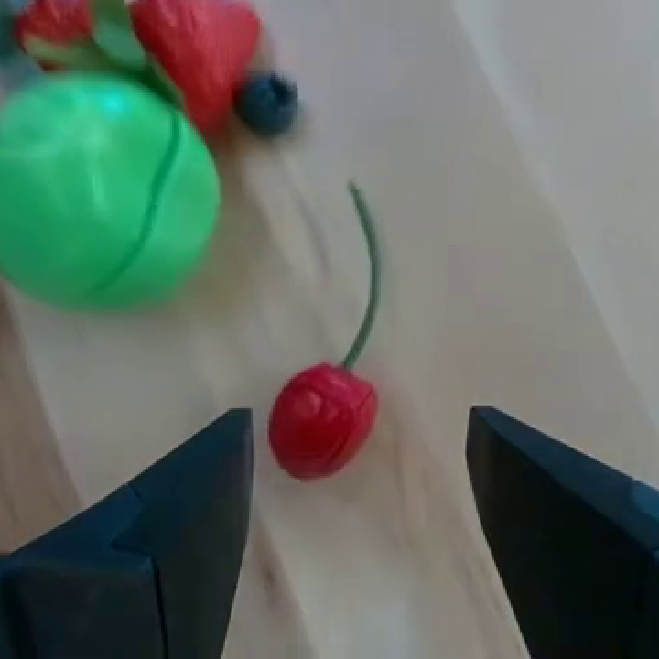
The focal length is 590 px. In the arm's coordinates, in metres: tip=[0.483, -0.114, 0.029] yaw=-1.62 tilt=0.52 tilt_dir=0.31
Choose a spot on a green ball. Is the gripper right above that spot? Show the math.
Green ball: at (96, 187)
Going straight down, the gripper lands at: (373, 429)
Offset right in the image ~ -0.049 m
Offset up in the image ~ 0.046 m
Image right, in the arm's axes = (cos(yaw), sin(yaw)) = (cos(-1.62), sin(-1.62)) = (-0.049, -0.999)
Image up, in the arm's axes = (-sin(yaw), cos(yaw)) = (0.999, -0.049)
Move = offset right * image right + offset up * image up = -0.049 * (-0.049, -0.999) + 0.046 * (0.999, -0.049) = (0.048, 0.047) m
Goal = tip + move = (0.483, -0.114) + (0.048, 0.047) = (0.531, -0.067) m
Distance to move = sqrt(0.048**2 + 0.047**2) = 0.067 m
Lined up (within 0.02 m)? 0.067 >= 0.02, so no
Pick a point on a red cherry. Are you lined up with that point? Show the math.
Red cherry: at (323, 420)
Going straight down, the gripper lands at: (373, 429)
Offset right in the image ~ -0.010 m
Offset up in the image ~ 0.003 m
Image right, in the arm's axes = (cos(yaw), sin(yaw)) = (cos(-1.62), sin(-1.62)) = (-0.049, -0.999)
Image up, in the arm's axes = (-sin(yaw), cos(yaw)) = (0.999, -0.049)
Move = offset right * image right + offset up * image up = -0.010 * (-0.049, -0.999) + 0.003 * (0.999, -0.049) = (0.003, 0.010) m
Goal = tip + move = (0.483, -0.114) + (0.003, 0.010) = (0.486, -0.104) m
Distance to move = sqrt(0.003**2 + 0.010**2) = 0.010 m
Lined up (within 0.02 m)? 0.010 < 0.02, so yes
